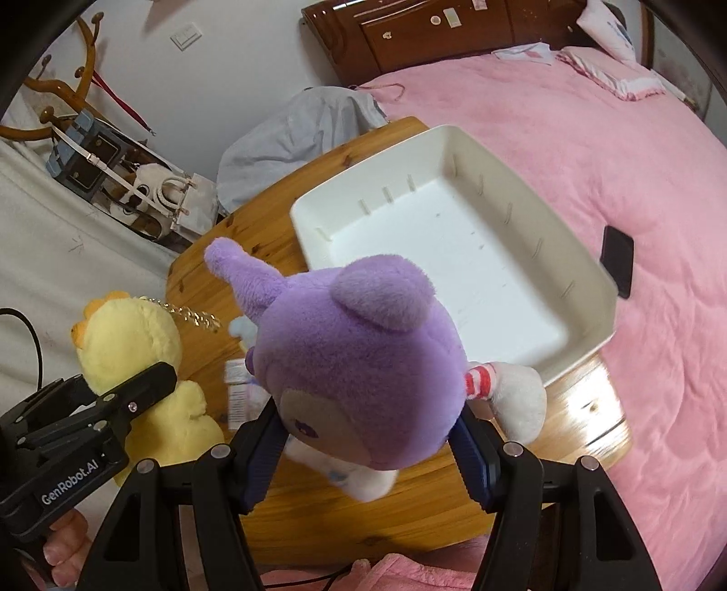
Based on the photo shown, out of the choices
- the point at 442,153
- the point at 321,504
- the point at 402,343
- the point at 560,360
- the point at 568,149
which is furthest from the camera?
the point at 568,149

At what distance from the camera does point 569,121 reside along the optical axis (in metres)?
0.450

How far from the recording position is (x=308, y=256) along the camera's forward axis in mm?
283

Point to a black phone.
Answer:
(616, 261)

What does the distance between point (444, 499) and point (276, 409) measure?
24.1 centimetres

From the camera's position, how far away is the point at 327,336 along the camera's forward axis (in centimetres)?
7.7

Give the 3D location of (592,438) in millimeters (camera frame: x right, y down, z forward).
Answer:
(237, 124, 205)

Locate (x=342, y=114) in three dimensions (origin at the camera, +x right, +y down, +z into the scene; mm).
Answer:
(-63, -524, 567)

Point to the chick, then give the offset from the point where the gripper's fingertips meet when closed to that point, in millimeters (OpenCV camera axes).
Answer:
(132, 345), offset (-123, -24, -22)

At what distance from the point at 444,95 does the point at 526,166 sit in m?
0.371

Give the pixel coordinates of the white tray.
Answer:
(459, 254)

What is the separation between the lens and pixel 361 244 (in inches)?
14.63

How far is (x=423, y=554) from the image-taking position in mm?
223

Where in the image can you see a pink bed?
(590, 136)

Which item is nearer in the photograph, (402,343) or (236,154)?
(402,343)

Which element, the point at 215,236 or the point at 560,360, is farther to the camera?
the point at 215,236

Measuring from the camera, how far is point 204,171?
909mm

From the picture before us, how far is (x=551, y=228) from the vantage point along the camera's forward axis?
0.736ft

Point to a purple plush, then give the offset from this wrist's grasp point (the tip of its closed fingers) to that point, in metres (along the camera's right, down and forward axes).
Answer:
(358, 363), offset (-0.004, -0.025, -0.054)

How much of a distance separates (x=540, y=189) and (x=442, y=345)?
0.540 m

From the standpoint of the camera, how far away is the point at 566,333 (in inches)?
9.77

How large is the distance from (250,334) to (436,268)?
0.234 metres
